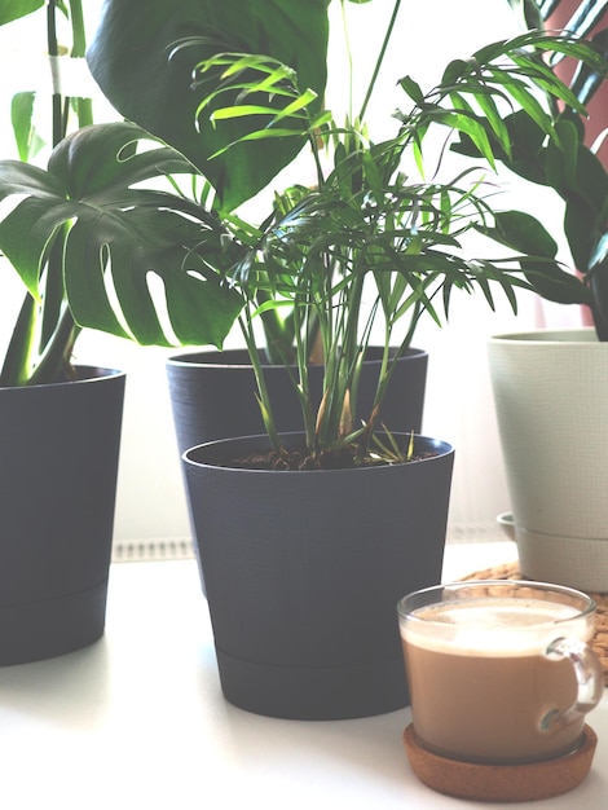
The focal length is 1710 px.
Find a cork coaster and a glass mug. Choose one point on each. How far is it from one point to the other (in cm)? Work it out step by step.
Cork coaster: pixel (499, 775), depth ~ 80.6 cm
Glass mug: pixel (498, 668), depth ~ 79.7 cm
Difference in the image plane ~ 5.2 cm
Depth difference = 80.6 - 79.7 = 0.9 cm
Distance = sqrt(difference in the image plane**2 + depth difference**2) = sqrt(5.2**2 + 0.9**2) = 5.3 cm
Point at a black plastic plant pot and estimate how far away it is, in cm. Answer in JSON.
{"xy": [316, 575], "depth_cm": 88.7}
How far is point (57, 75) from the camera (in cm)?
108.4
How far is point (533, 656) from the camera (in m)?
0.794
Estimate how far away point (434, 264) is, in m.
0.866
